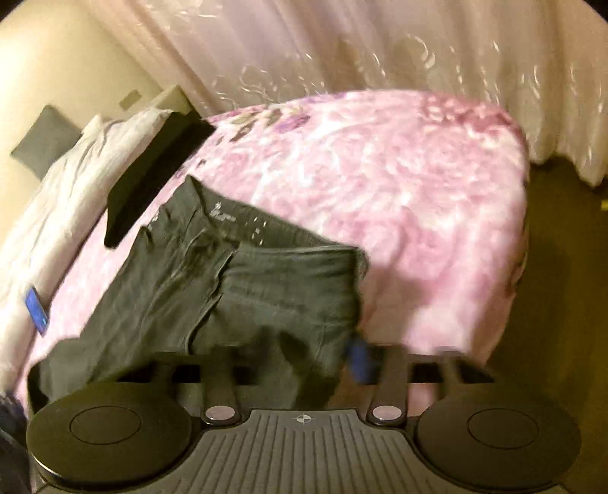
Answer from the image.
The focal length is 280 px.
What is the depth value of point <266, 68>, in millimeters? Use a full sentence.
Point <266, 68> appears at a camera distance of 1032 millimeters.
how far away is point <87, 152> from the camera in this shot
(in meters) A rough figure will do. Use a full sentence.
Point <87, 152> sits 0.90 meters from the camera.
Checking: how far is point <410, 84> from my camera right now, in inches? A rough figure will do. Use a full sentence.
Relative to the camera, point <410, 84> sits at a depth of 31 inches.
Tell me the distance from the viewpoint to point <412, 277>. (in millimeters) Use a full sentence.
From where the picture was taken, point <412, 277> is about 177 millimeters away.
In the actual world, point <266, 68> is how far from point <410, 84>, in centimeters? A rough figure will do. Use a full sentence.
Point <266, 68> and point <410, 84> are 64 centimeters apart.
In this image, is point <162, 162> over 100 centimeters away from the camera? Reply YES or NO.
NO
